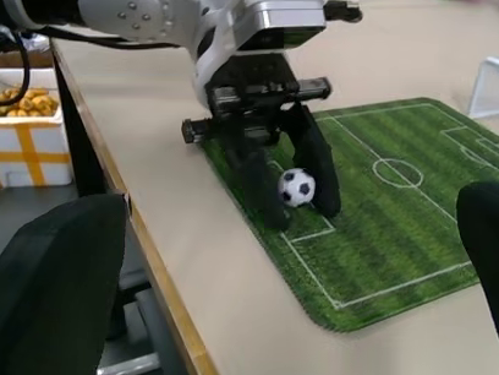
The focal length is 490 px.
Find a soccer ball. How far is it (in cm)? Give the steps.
Pixel: (296, 184)
Edges: (296, 168), (296, 206)
Size in pixels = 206 - 168 = 38 px
Physical size ≈ 2.2 cm
Depth = focal length * physical size / size in pixels = 490 * 2.2 / 38 = 28.4 cm
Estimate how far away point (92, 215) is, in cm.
8.3
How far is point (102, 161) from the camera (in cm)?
33.5
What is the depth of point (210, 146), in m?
0.347
